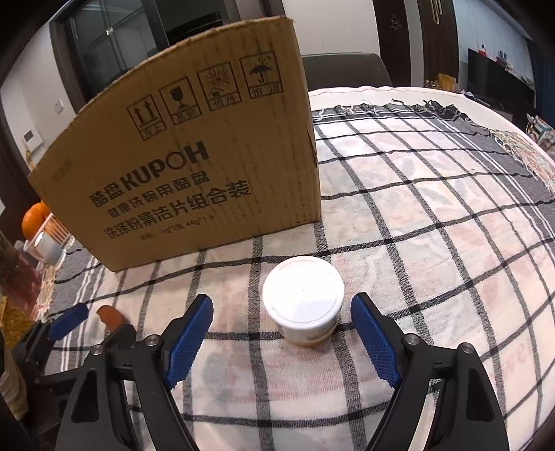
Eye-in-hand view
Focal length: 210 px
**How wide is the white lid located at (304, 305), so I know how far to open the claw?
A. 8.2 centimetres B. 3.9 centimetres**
B

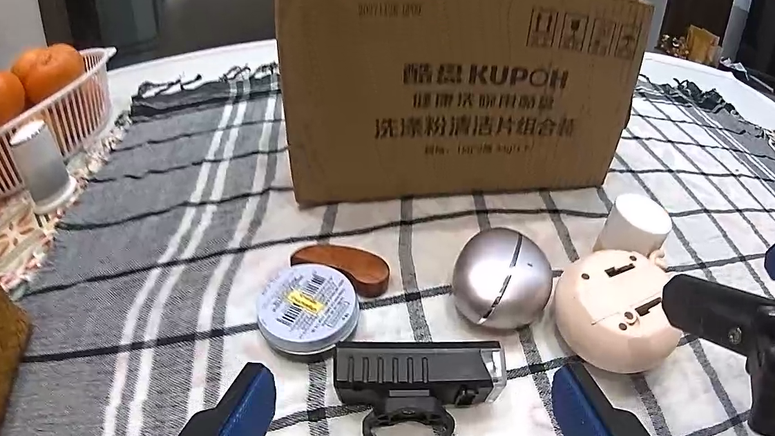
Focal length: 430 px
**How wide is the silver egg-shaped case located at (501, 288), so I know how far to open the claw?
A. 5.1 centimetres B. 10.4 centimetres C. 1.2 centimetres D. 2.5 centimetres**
A

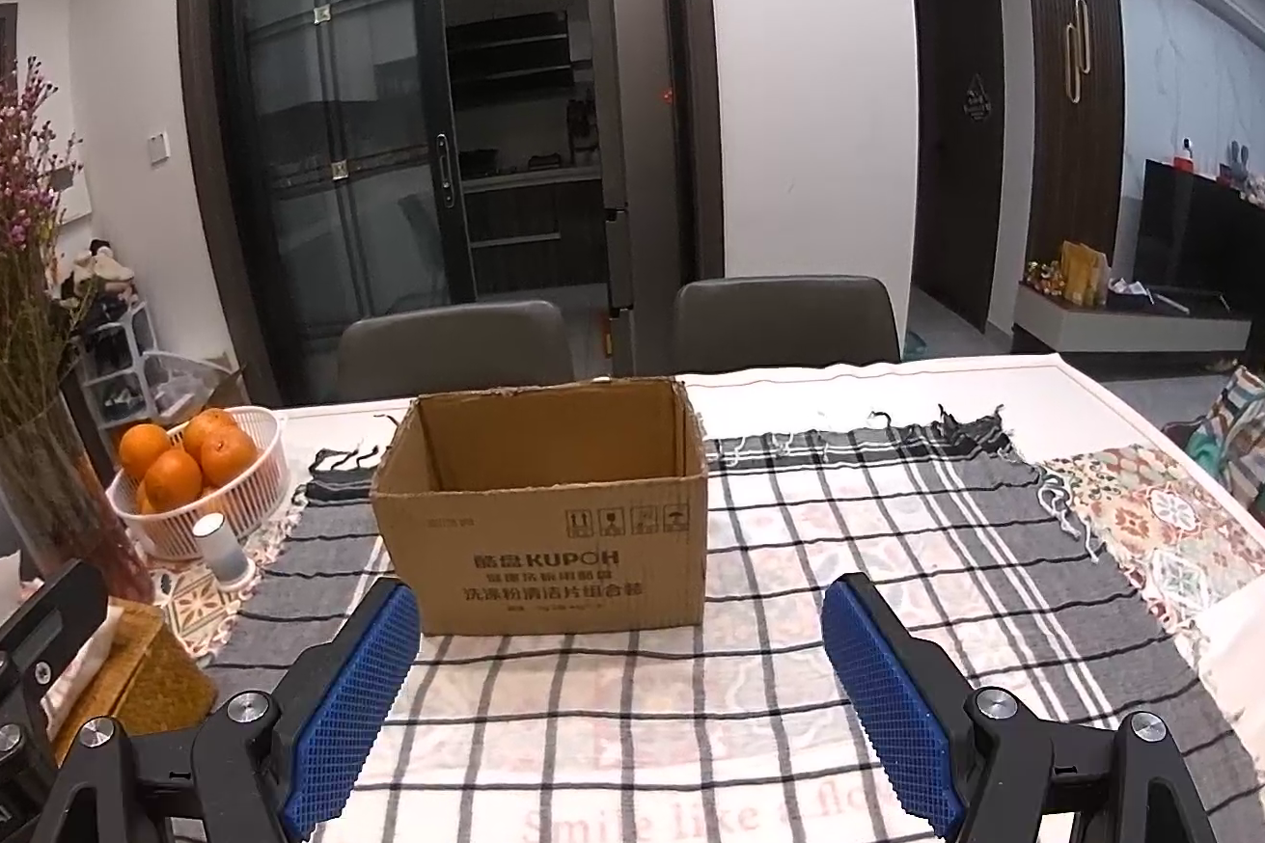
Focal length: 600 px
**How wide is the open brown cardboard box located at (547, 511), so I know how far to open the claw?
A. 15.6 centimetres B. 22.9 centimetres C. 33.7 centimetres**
B

